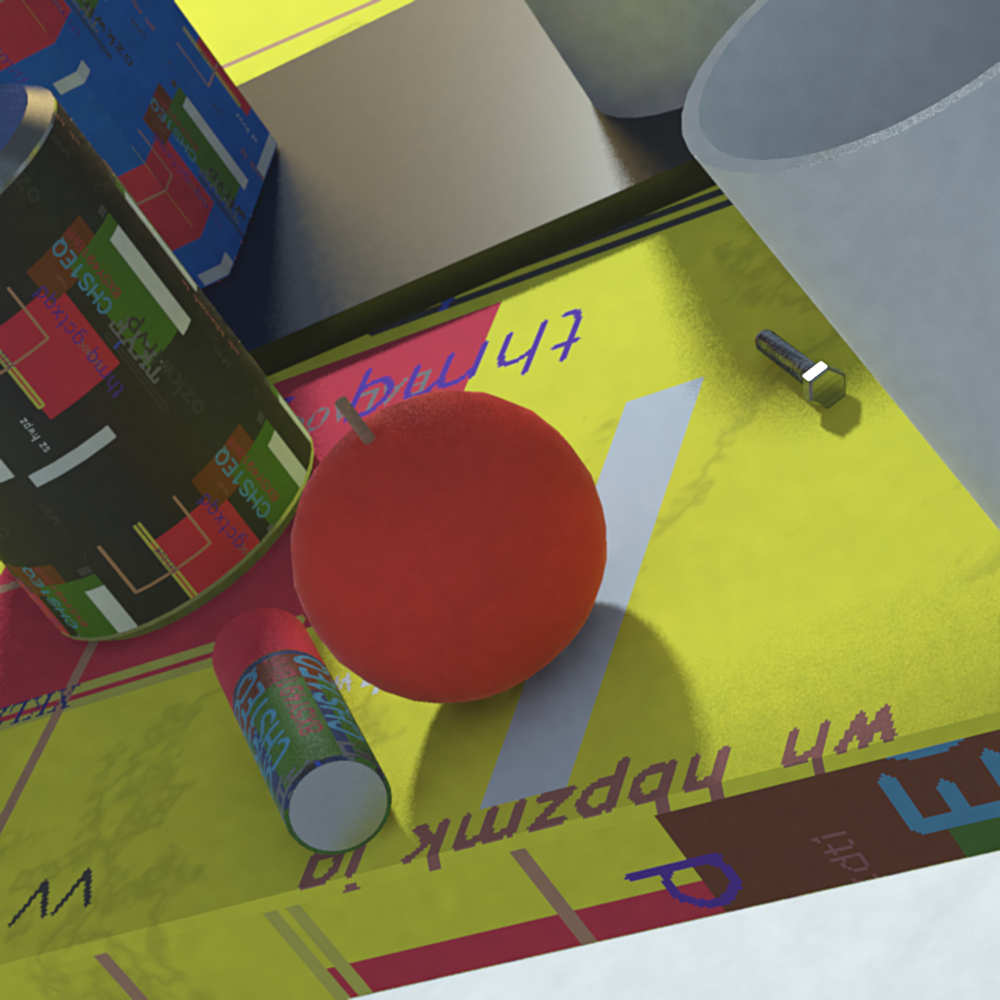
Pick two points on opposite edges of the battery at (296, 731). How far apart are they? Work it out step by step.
Real size ≈ 2.0 cm
Edges: (253, 754), (347, 706)
Size in the image = √((347 - 253)² + (754 - 706)²) = 106 px
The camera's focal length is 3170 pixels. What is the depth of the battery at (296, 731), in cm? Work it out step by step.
Distance = focal length × real size / size in the image = 3170 × 2.0 / 106 = 59.8 cm
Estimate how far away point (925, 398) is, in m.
0.490
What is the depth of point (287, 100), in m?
0.903
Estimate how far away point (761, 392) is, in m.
0.648
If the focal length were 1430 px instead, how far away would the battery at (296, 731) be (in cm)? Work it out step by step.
Distance = focal length × real size / size in the image = 1430 × 2.0 / 106 = 27.0 cm
